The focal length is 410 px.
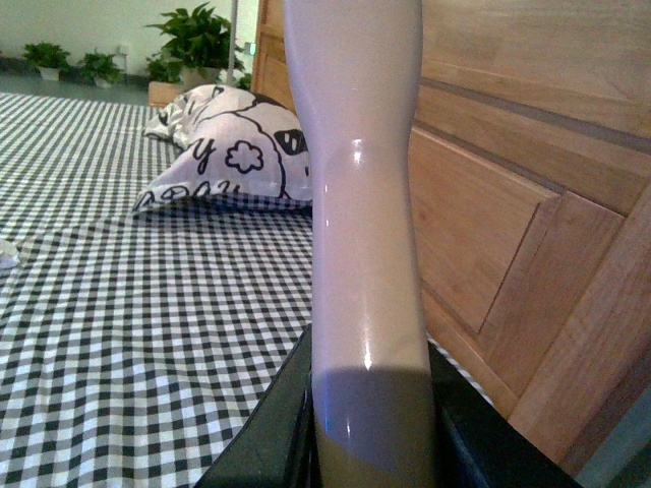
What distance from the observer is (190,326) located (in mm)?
494

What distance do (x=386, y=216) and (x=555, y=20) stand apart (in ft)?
1.560

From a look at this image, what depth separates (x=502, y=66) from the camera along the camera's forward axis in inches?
19.32

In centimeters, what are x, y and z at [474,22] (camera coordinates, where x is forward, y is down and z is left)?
(53.8, -30.3, -19.9)

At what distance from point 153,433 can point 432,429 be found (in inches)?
13.76

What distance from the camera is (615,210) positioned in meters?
0.359

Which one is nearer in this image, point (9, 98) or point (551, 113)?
point (551, 113)

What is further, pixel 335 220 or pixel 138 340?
pixel 138 340

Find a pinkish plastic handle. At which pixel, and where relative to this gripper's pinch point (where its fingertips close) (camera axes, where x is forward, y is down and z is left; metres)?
[360,203], offset (-0.013, -0.032, 0.000)

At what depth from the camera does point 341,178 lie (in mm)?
91

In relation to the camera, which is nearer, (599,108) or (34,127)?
(599,108)

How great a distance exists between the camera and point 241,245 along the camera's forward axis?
2.313ft

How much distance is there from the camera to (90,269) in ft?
1.844

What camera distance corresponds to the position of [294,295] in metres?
0.603

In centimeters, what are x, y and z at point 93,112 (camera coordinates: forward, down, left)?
(133.5, -45.4, 77.4)

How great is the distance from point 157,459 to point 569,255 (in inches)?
16.55

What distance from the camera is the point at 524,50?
463 millimetres

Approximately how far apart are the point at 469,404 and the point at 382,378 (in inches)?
0.62
